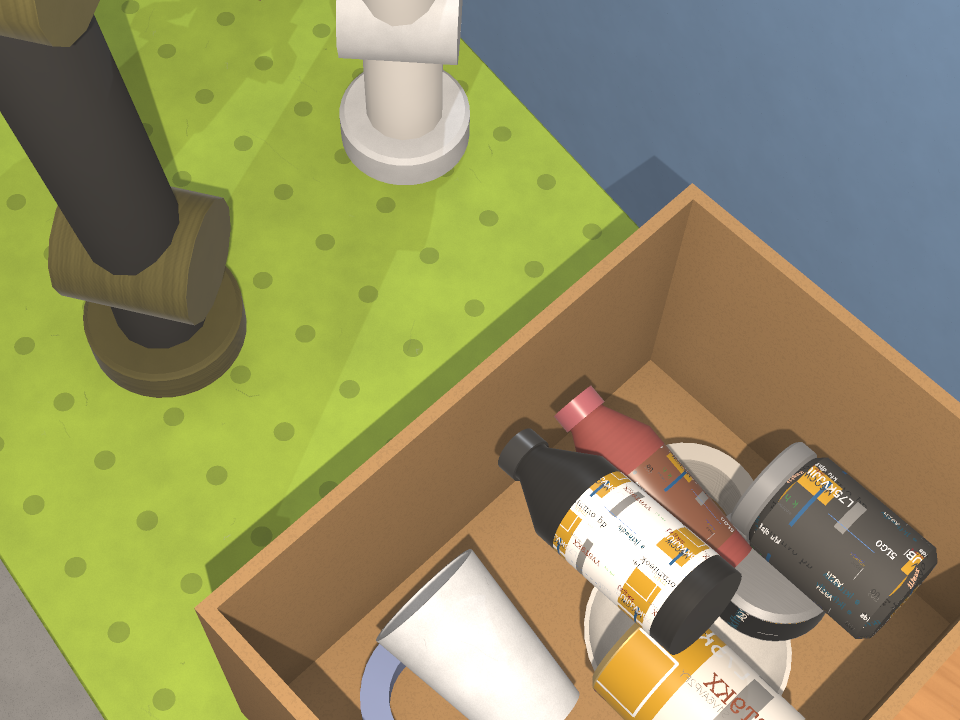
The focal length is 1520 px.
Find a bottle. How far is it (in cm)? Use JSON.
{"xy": [622, 540], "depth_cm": 84.6}
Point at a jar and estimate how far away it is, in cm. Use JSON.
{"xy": [833, 540], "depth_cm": 89.4}
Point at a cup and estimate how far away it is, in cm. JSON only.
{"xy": [477, 648], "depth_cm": 92.3}
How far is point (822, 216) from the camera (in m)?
1.52
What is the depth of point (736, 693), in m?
0.86
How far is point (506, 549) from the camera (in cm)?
106.7
